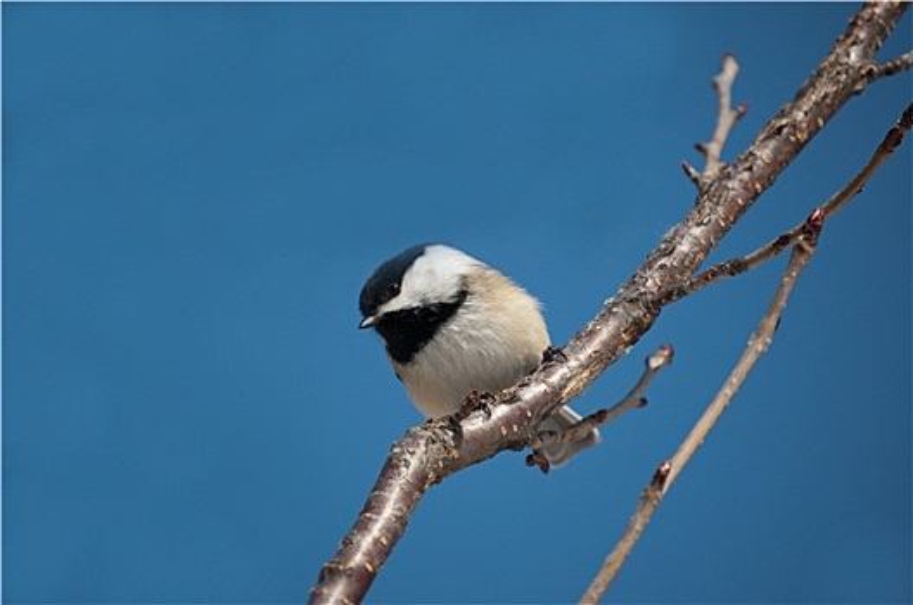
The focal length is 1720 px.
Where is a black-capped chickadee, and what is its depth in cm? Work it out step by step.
Position in the image: (459, 332)
Edges: (379, 267), (595, 443)
Size in the image = √((595 − 379)² + (443 − 267)²) = 279 px
Real size ≈ 9.5 cm
Distance = focal length × real size / size in the image = 1720 × 9.5 / 279 = 58.6 cm
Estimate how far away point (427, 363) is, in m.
0.582
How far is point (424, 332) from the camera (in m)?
0.587
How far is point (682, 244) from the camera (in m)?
0.492
